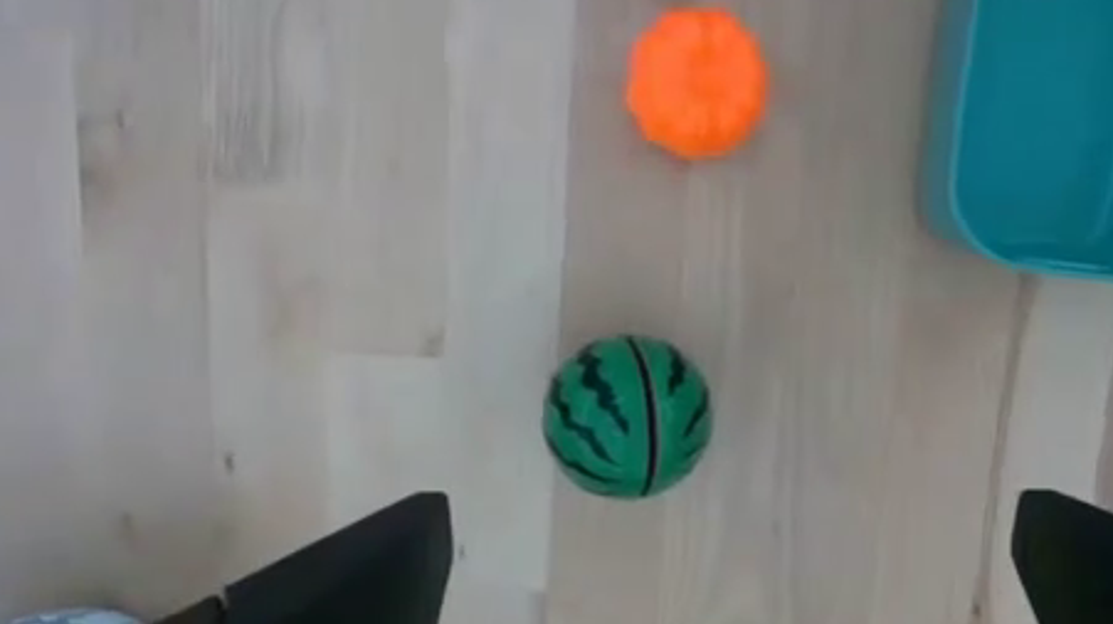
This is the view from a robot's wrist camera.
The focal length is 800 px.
width of the green striped ball at (630, 413) in scene: 5.9 centimeters.
the green striped ball at (630, 413) distance to camera: 27.3 centimeters.
